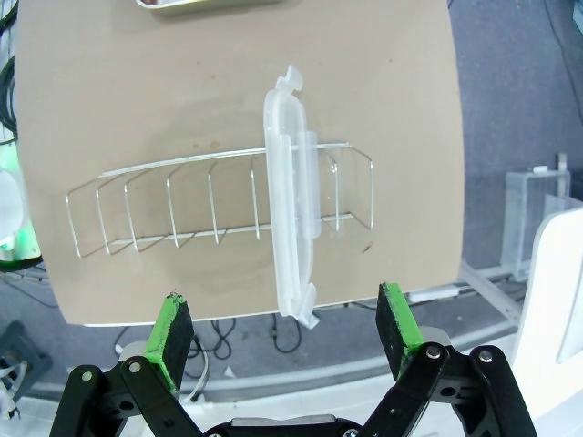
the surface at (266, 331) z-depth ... 144.5 cm
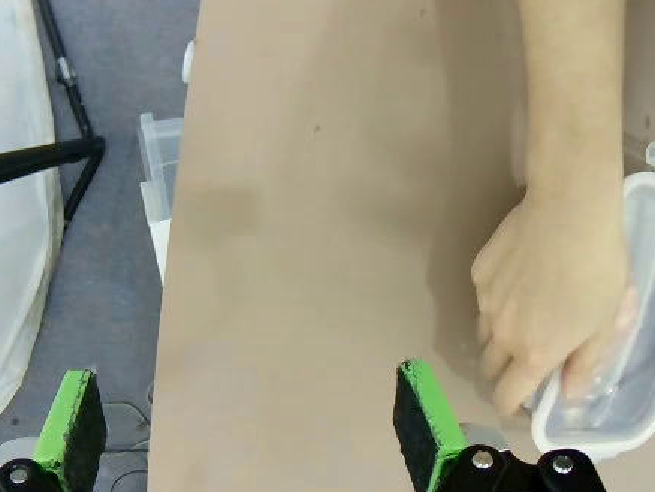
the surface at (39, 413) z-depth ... 123.4 cm
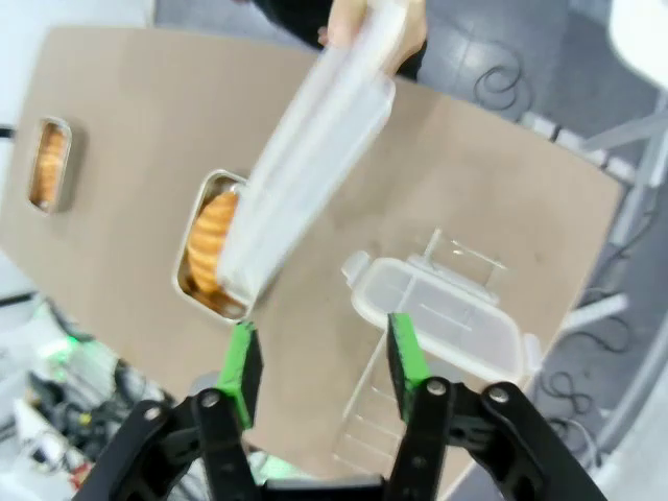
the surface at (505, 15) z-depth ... 113.1 cm
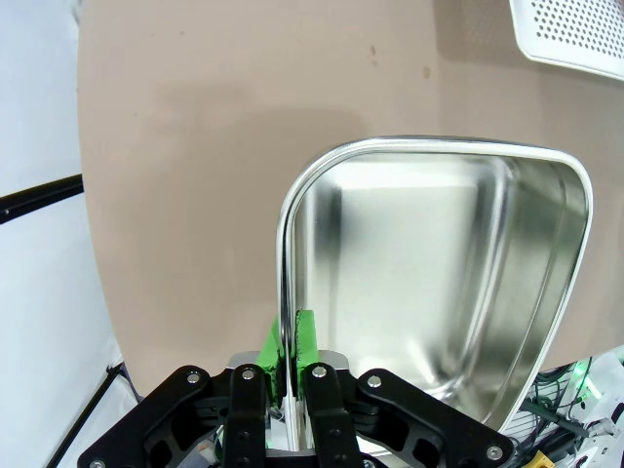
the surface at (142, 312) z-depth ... 38.5 cm
